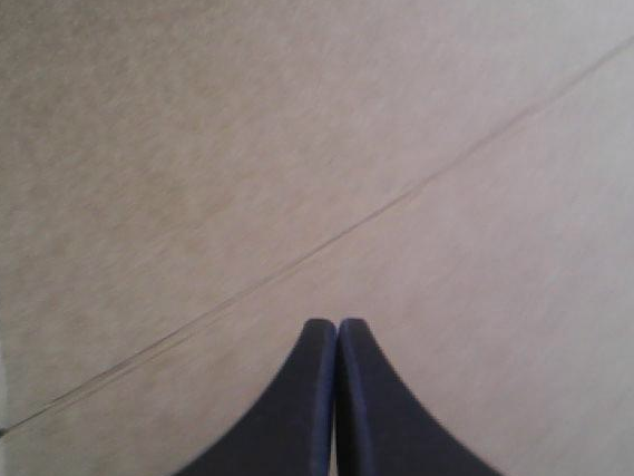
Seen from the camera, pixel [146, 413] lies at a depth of 24.4cm.
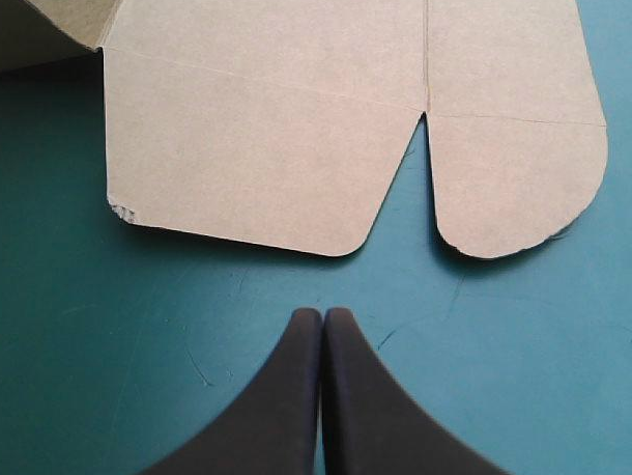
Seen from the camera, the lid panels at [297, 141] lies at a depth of 27.6cm.
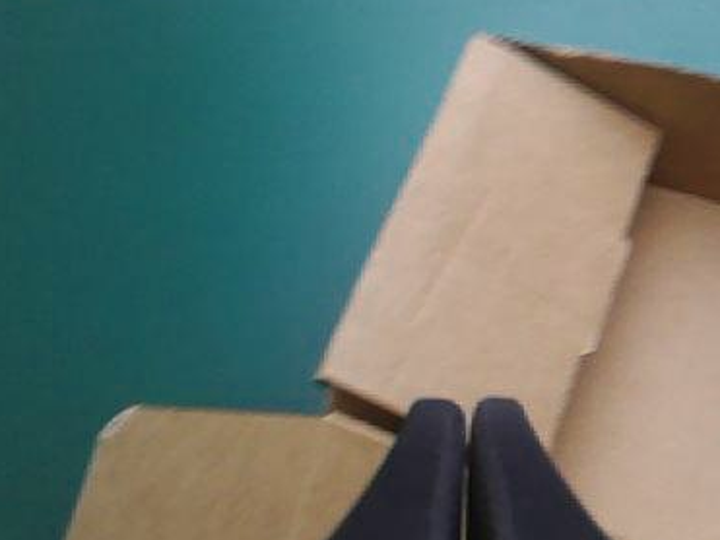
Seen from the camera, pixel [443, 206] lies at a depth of 37.9cm.
